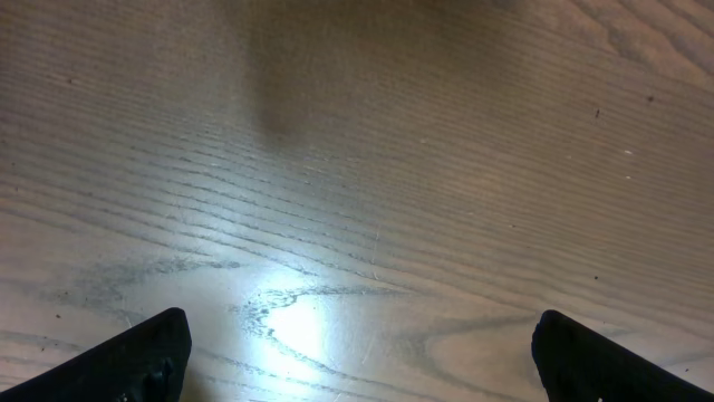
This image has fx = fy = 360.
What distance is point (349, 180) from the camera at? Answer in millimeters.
I'd say 218 millimeters.
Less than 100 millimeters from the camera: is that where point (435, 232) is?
no
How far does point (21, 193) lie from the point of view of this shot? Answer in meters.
Around 0.189 meters.
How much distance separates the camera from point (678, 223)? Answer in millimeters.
Close to 270 millimeters.
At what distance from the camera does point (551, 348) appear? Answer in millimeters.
I'd estimate 87 millimeters.
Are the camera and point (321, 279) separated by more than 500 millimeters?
no
